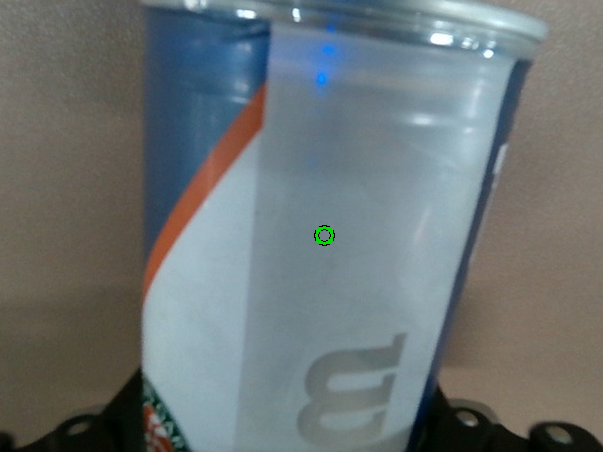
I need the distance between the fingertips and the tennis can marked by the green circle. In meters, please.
I estimate 0.089 m.
